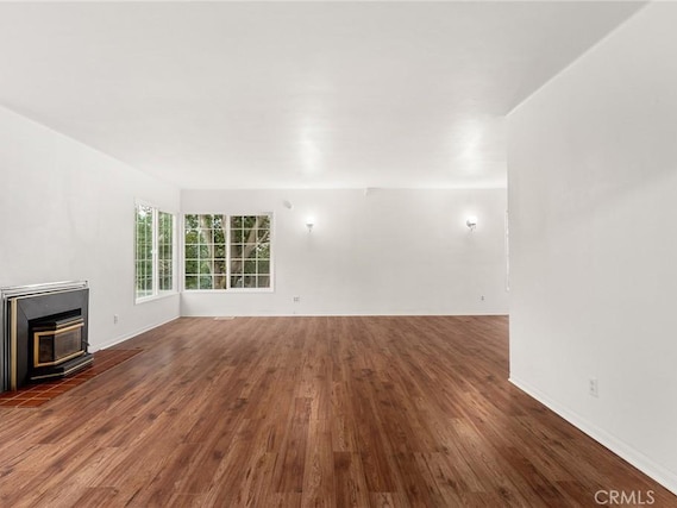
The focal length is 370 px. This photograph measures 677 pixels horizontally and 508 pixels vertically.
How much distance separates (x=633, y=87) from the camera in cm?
226

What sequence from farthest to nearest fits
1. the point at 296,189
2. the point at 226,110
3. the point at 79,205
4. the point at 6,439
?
the point at 296,189 > the point at 79,205 > the point at 226,110 > the point at 6,439

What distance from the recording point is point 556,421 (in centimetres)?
283

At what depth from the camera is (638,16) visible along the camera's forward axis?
2186 millimetres

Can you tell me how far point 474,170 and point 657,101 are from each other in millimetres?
4238

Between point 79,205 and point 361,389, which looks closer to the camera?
point 361,389

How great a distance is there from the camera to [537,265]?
330 cm

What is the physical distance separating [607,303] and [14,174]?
517 cm

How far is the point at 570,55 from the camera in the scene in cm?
263

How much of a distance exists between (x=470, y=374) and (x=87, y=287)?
4702mm

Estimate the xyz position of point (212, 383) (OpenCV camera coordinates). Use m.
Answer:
(-1.25, 1.29, 3.69)

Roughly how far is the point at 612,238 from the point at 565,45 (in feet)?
4.29

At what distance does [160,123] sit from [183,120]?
0.28 m

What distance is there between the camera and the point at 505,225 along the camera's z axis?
812 cm

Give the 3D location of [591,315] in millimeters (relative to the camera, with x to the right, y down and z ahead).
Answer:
(1745, 427, 2606)

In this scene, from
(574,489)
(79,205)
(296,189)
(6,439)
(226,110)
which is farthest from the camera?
(296,189)

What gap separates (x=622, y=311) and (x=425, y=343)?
10.9 ft

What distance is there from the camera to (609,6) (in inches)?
83.3

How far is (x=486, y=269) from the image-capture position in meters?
8.07

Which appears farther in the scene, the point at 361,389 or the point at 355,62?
the point at 361,389

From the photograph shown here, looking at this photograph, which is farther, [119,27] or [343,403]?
[343,403]

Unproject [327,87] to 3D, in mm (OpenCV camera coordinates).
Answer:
(-89, -1356, 3050)

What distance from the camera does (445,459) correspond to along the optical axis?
2316 millimetres
